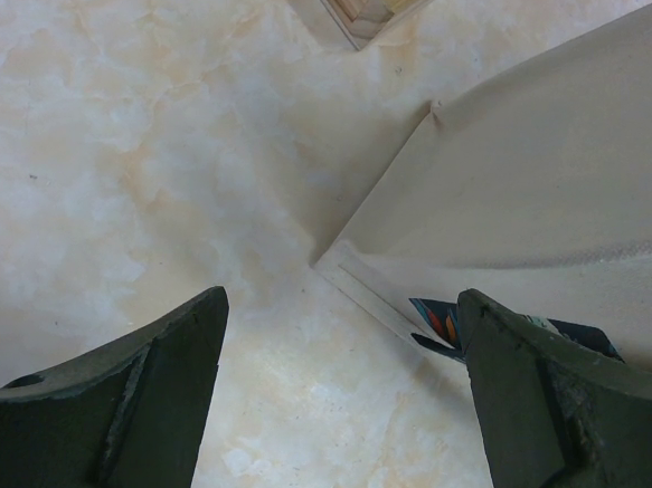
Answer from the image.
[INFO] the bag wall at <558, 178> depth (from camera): 16.5 cm
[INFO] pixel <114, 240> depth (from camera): 24.4 cm
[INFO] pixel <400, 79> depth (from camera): 30.0 cm
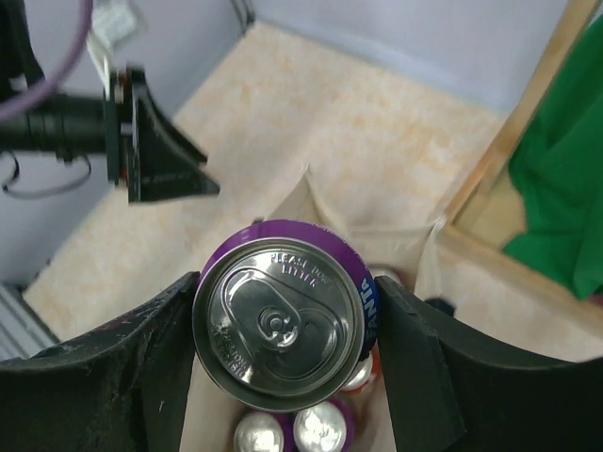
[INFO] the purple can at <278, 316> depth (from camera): 11.1 cm
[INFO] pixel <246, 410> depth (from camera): 42.7 cm
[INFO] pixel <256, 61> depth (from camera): 72.6 cm
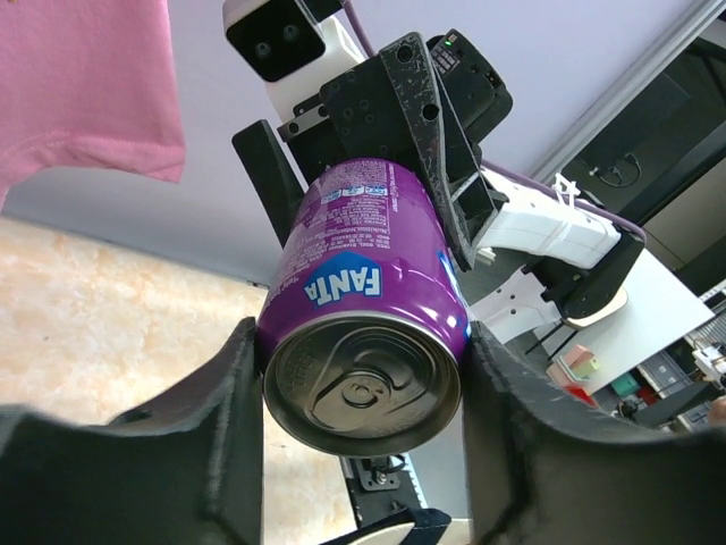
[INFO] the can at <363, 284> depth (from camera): 11.5 cm
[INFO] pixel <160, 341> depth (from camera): 55.4 cm
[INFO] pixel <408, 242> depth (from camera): 13.4 cm
